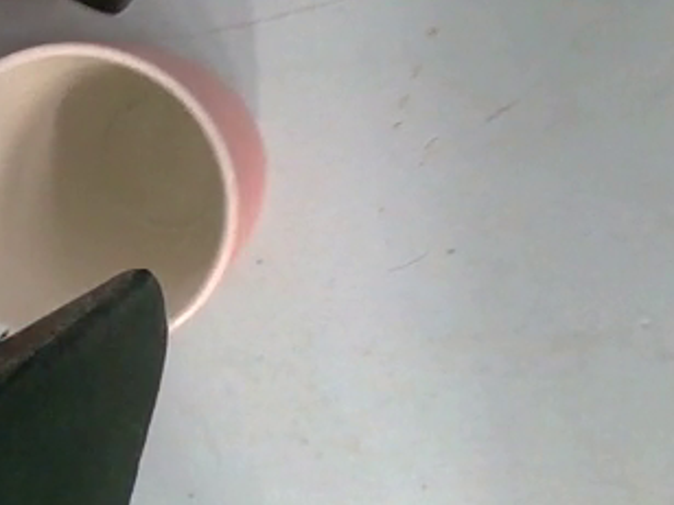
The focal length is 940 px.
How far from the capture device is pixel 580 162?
338 millimetres

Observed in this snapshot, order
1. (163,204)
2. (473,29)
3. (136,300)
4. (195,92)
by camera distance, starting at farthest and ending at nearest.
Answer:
1. (163,204)
2. (473,29)
3. (195,92)
4. (136,300)

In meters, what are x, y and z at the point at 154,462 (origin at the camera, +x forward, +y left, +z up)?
(0.377, 0.069, -0.080)

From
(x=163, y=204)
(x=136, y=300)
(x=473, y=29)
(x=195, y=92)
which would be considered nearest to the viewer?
(x=136, y=300)

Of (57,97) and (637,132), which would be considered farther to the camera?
(637,132)

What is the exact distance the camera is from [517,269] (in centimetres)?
34.9

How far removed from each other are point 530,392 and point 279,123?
13.9cm

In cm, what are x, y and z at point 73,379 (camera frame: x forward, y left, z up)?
(12.0, 3.2, -1.5)

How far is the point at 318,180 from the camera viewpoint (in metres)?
0.347

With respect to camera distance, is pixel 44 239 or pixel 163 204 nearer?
pixel 44 239

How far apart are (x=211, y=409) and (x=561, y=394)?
13.4cm

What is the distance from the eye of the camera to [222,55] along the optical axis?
34.0 centimetres

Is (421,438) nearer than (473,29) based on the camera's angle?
No

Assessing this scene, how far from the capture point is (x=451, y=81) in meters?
0.335

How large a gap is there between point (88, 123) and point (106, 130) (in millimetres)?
10

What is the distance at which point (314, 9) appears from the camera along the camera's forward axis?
33.4 centimetres

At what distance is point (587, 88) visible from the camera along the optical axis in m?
0.331

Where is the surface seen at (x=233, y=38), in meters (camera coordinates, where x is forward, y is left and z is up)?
(0.339, 0.036, 0.077)

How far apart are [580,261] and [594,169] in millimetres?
35

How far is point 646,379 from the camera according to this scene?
35.4 centimetres

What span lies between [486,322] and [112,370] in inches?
9.36

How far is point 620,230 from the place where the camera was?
1.122ft
